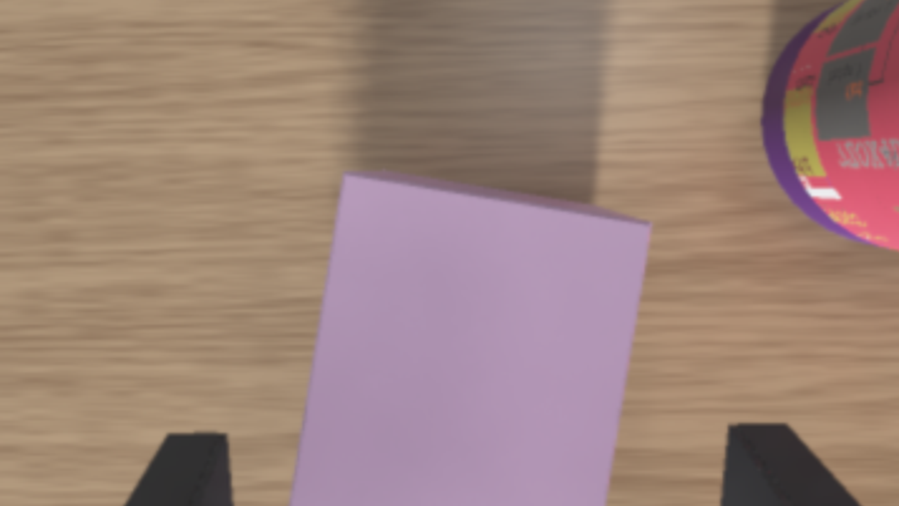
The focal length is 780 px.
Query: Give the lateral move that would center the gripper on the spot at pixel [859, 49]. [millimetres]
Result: right: 76 mm
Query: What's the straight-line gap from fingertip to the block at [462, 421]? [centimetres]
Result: 1.0 cm
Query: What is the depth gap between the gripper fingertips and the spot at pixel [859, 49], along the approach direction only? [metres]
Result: 0.037 m
